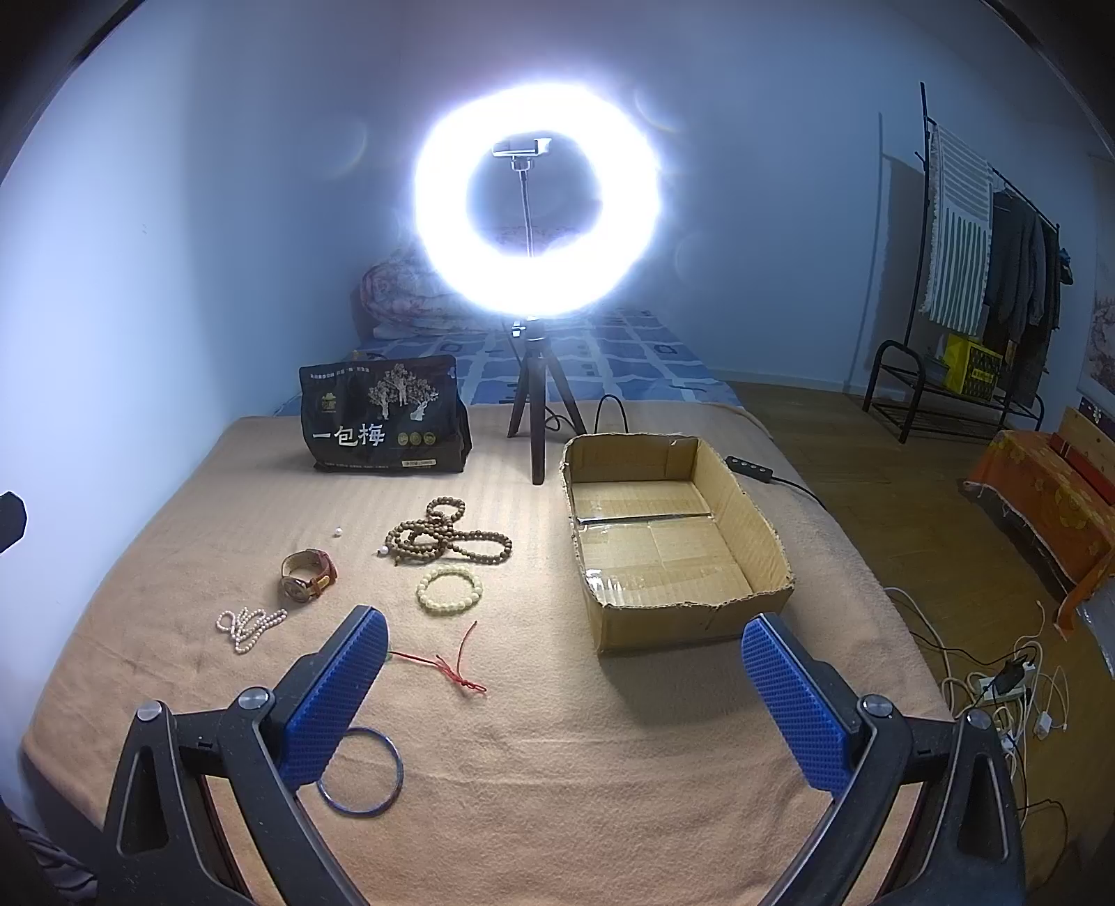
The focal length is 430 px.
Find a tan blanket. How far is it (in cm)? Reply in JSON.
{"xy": [640, 778], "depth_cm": 23.4}
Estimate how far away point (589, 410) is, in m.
0.716
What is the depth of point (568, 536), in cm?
44.4
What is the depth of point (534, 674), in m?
0.306
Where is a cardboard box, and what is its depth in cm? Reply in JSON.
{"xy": [679, 558], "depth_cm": 40.8}
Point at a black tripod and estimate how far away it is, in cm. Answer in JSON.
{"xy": [540, 359], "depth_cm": 51.3}
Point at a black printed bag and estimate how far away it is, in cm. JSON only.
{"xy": [389, 413], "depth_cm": 52.2}
